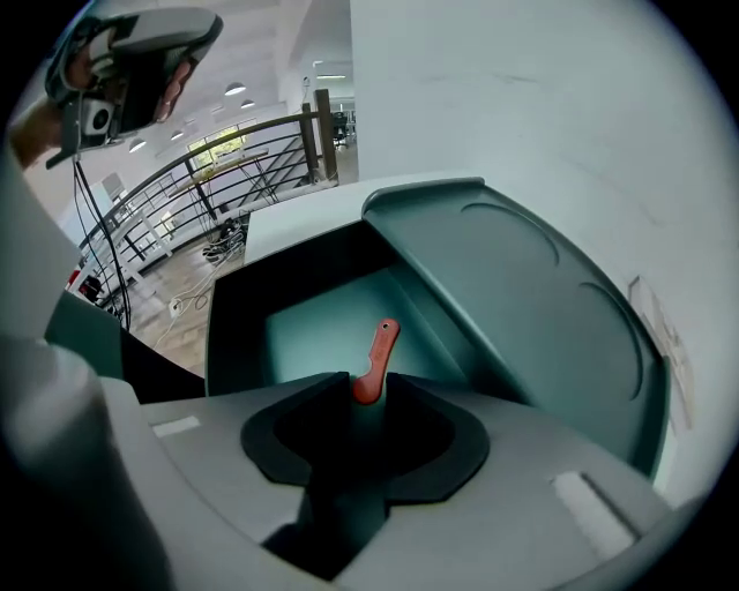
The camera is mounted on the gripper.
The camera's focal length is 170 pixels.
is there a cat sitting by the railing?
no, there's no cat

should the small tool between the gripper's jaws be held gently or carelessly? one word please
gently

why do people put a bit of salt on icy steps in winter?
salt lowers the freezing point of water, so the ice melts and the steps get less slippery.

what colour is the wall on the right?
white

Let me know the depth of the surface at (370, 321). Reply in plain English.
The distance from the camera to the surface at (370, 321) is 134 mm.

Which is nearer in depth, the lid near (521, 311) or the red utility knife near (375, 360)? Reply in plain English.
When the lid near (521, 311) and the red utility knife near (375, 360) are compared by distance to the camera, the closer is the lid.

